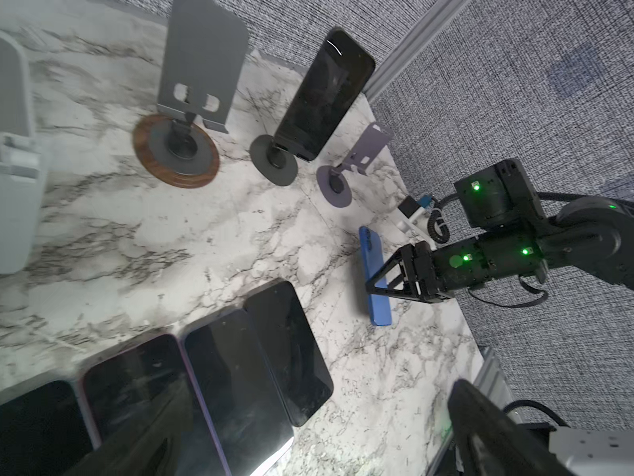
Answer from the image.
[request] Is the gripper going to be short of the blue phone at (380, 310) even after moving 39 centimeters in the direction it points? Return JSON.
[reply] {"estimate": false}
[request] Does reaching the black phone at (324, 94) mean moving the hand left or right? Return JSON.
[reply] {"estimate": "right"}
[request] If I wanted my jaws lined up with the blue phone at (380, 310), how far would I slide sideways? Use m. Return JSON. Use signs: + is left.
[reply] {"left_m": -0.097}
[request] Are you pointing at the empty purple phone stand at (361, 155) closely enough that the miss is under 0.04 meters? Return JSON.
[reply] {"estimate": false}
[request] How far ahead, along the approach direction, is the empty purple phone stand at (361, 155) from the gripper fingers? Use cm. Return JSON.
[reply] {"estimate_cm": 40.1}
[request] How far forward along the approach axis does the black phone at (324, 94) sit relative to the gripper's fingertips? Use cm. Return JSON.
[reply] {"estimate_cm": 31.1}
